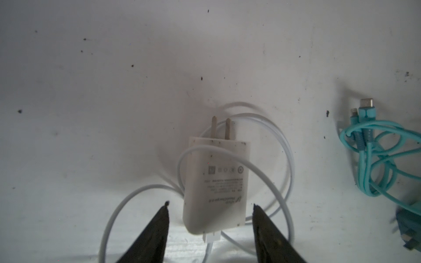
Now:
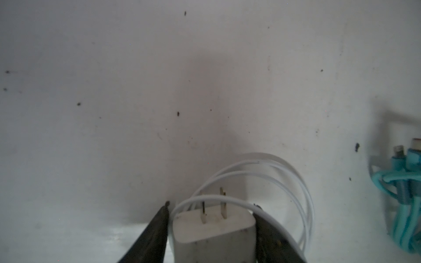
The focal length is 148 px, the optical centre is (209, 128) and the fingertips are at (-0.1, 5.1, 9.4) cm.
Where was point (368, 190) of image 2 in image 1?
[338, 147]
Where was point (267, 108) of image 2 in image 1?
[263, 80]
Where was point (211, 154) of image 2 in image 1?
[224, 110]
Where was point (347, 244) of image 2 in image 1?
[326, 191]
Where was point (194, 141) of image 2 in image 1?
[212, 99]
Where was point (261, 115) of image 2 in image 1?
[259, 84]
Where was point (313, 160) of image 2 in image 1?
[297, 120]
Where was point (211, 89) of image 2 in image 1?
[224, 63]
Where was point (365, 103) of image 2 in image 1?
[330, 81]
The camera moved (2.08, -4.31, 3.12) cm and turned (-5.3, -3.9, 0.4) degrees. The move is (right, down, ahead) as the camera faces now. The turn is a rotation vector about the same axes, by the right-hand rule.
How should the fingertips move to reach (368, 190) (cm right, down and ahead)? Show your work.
In image 1: (338, 147)
Lens distortion: small
With the camera's turn undone = (338, 147) rotated by (5.3, 3.9, -0.4) degrees = (356, 133)
Shift in y = 133 - 190 = -57 px
Pixels from centre = 133 - 128 = 5 px
Depth = (focal length × move down - pixels from centre × move ahead) / shift = (148 × (-4.31) - 5 × 3.12) / (-57) = (-637.88 - 15.6) / (-57) = -653.48 / (-57) = 11.5 cm
Right of the camera ≈ 12.4 cm
Down from the camera ≈ 4.5 cm
From the fingertips = (right, down, depth) - fingertips = (12.4, 4.5, 11.5) - (-0.1, 5.1, 9.4) = (12.5, -0.6, 2.1) cm
Between the fingers? no
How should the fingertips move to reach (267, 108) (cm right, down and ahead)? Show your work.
In image 1: (263, 80)
Lens distortion: small
With the camera's turn undone = (263, 80) rotated by (5.3, 3.9, -0.4) degrees = (277, 62)
Shift in y = 62 - 108 = -46 px
Pixels from centre = 62 - 128 = -66 px
Depth = (focal length × move down - pixels from centre × move ahead) / shift = (148 × (-4.31) - (-66) × 3.12) / (-46) = (-637.88 - (-205.92)) / (-46) = -431.96 / (-46) = 9.4 cm
Right of the camera = (x - centre x) × depth / focal length = (267 - 209) × 9.4 / 148 = 3.7 cm
Down from the camera = (y - centre y) × depth / focal length = (108 - 128) × 9.4 / 148 = -1.3 cm
From the fingertips = (right, down, depth) - fingertips = (3.7, -1.3, 9.4) - (-0.1, 5.1, 9.4) = (3.8, -6.4, 0.0) cm
Between the fingers? no
